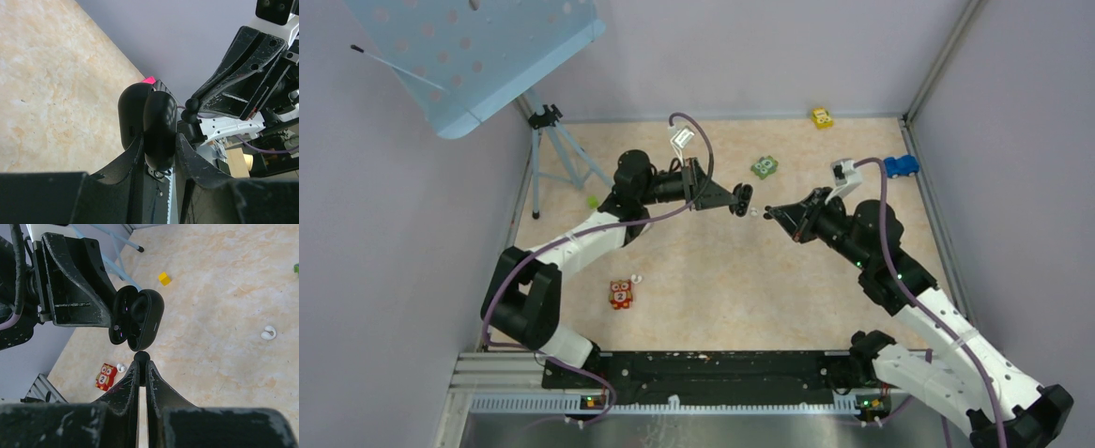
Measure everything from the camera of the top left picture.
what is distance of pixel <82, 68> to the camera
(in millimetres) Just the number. 505
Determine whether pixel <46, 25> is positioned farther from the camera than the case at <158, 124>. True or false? True
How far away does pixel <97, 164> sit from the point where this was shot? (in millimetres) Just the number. 425
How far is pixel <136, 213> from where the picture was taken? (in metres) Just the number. 0.090
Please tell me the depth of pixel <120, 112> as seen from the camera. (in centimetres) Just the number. 15.1
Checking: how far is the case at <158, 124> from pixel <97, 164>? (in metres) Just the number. 0.332
